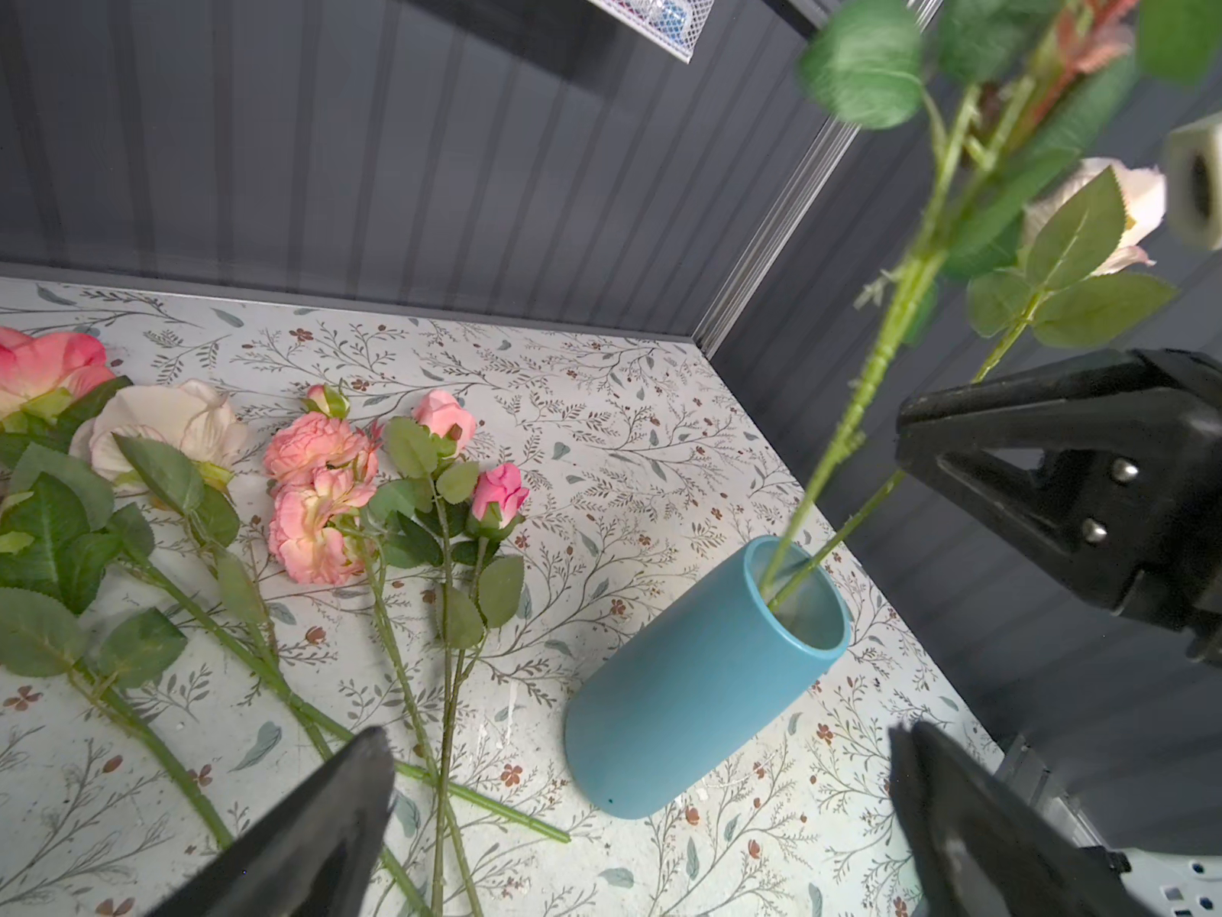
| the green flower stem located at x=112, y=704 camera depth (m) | 0.275 |
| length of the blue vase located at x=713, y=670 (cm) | 21.7 |
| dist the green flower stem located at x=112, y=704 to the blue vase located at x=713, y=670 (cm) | 32.3 |
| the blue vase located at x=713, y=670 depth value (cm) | 27.3 |
